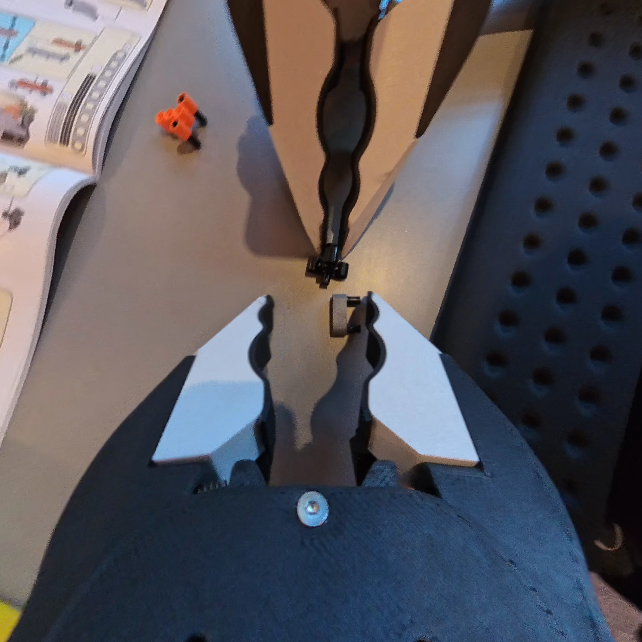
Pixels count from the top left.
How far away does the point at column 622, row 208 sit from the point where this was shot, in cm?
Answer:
14.2 cm or so.
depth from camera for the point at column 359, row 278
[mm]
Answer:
It's about 158 mm away.
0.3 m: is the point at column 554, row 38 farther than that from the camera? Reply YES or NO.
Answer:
NO
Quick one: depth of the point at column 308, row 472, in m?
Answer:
About 0.146 m from the camera.
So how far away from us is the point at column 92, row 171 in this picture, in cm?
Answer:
That's 15.8 cm.
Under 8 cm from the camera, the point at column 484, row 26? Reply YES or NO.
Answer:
NO
